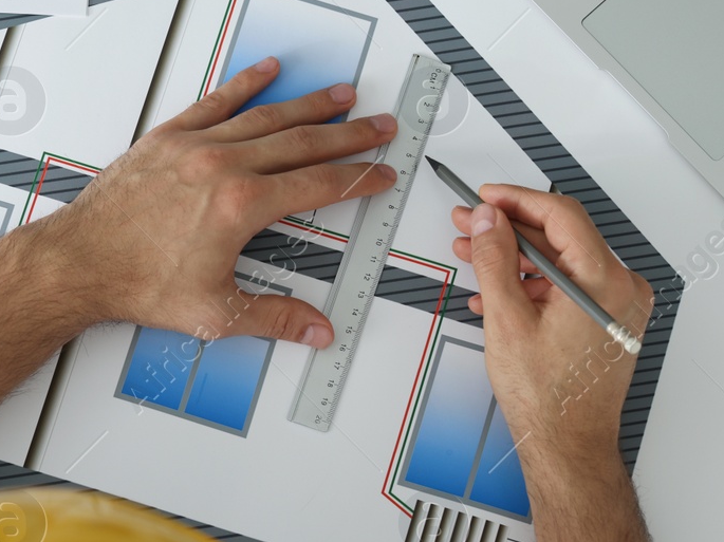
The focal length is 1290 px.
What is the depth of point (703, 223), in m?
0.72
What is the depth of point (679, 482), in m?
0.71
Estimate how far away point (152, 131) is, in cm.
70.7
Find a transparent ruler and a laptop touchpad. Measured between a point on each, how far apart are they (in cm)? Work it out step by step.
Transparent ruler: at (369, 245), depth ≈ 71.5 cm
Laptop touchpad: at (697, 48), depth ≈ 71.7 cm
Offset in the image plane ≈ 21.2 cm
Depth offset = 71.7 − 71.5 = 0.2 cm
Straight-line distance = √(offset in the image plane² + depth offset²) = √(21.2² + 0.2²) = 21.2 cm
